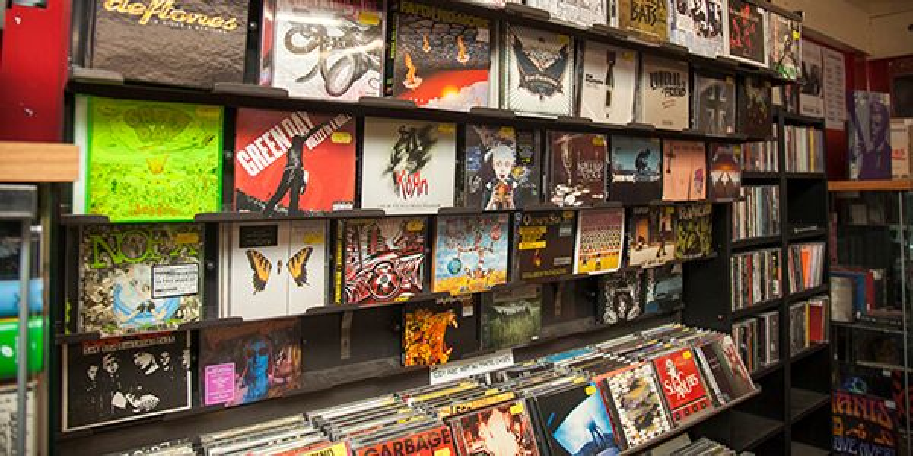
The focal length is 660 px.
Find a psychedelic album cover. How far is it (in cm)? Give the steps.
Position in the image: (151, 160)
Endpoints: (84, 161), (221, 160)
Apparent span = √((221 − 84)² + (161 − 160)²) = 137 px
Actual span ≈ 13.6 cm
Distance from the camera = focal length × actual span / apparent span = 660 × 13.6 / 137 = 65.5 cm
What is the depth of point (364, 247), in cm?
80.8
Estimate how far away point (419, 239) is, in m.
0.86
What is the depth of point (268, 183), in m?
0.71
